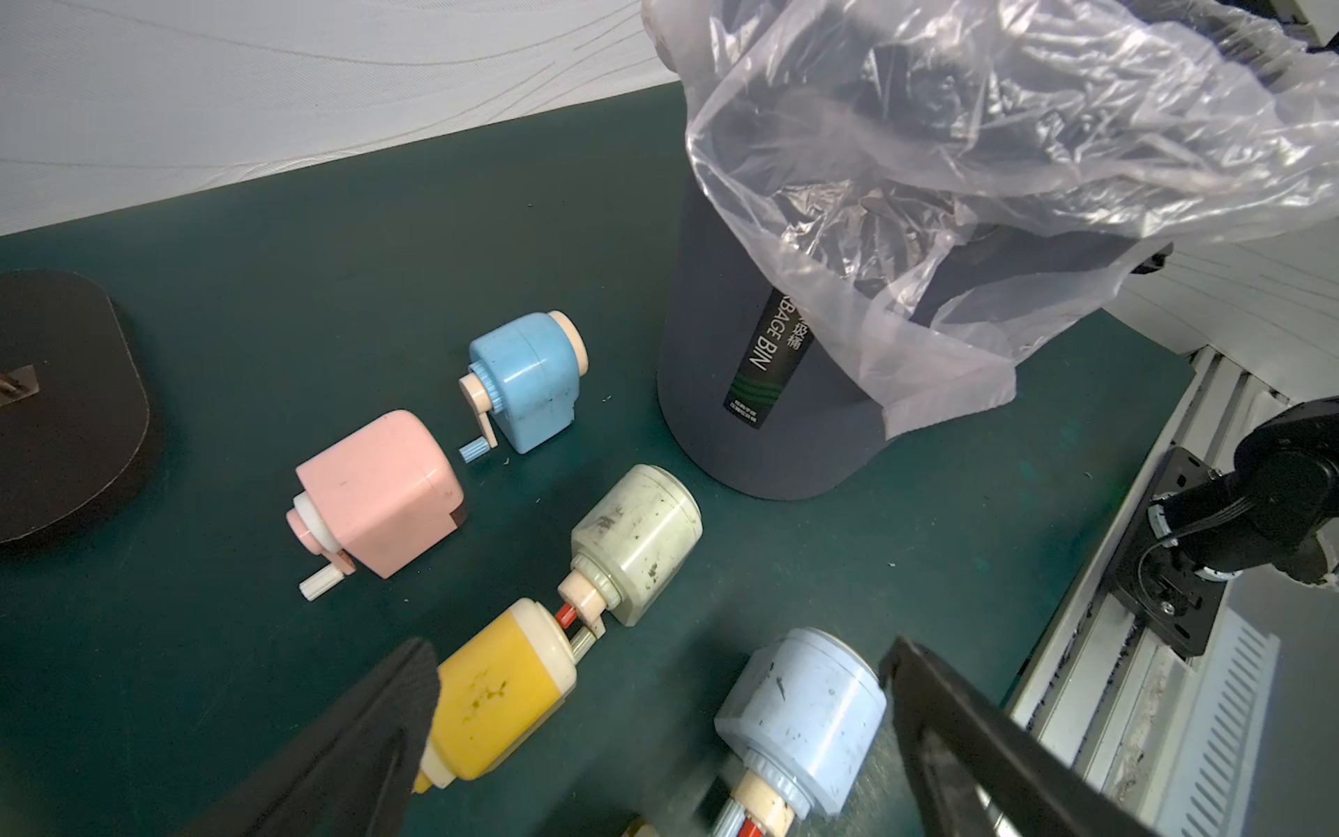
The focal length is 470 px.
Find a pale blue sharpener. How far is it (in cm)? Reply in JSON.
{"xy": [527, 361], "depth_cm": 30.4}
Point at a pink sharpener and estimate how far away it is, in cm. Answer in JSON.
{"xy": [379, 507], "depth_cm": 24.5}
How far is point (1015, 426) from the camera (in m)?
0.454
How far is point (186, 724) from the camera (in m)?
0.246
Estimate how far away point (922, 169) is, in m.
0.126
